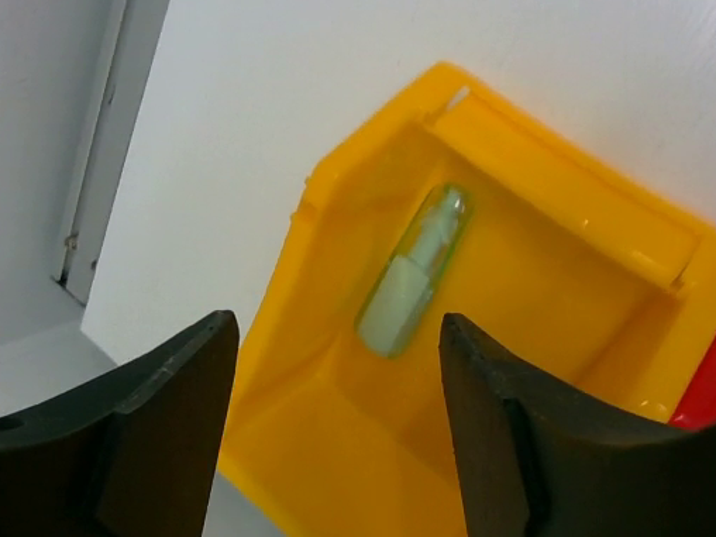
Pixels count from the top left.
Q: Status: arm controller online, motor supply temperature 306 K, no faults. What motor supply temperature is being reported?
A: 306 K
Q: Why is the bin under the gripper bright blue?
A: It isn't blue; it's yellow-orange.
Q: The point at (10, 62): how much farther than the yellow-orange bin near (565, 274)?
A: 87 mm
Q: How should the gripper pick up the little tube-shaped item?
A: Close the fingers gently across its narrow sides and lift it straight up so it clears the walls around it.
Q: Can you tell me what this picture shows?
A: Two dark gripper fingers reach over a yellow-orange bin holding a small, pale greenish tube-like object, with a white surface around it and a bit of red at the right edge.
